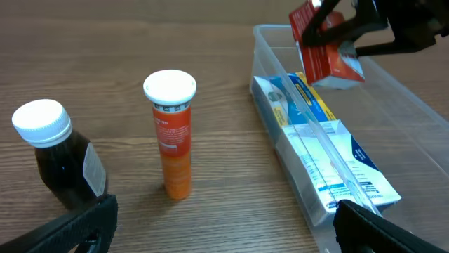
[request] The red box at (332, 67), left or right of the fingertips, and how much?
[reply] 11 cm to the right
[request] How far are you from the white cap at (41, 119)? Measure from the fingertips.
[reply] 14 cm
[request] Before grasping, in my camera's picture, do I need to go up or down to point straight at the red box?
[reply] up
[request] In the direction the gripper is pointing, how far off is the red box?
[reply] 16 cm
